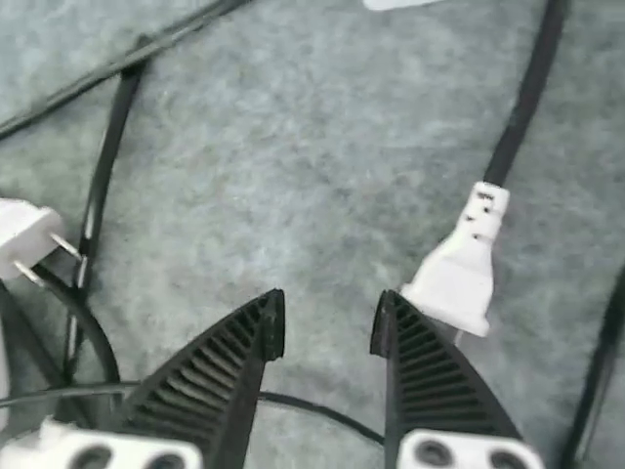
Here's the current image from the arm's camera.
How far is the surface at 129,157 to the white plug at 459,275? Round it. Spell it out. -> eleven centimetres
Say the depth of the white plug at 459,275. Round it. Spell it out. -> thirteen centimetres
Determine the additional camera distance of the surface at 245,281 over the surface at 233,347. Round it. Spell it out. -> four centimetres
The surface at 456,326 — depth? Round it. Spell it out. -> thirteen centimetres
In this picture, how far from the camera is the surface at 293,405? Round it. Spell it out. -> fourteen centimetres
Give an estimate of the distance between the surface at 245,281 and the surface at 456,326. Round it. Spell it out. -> six centimetres
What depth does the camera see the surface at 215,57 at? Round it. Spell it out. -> fourteen centimetres
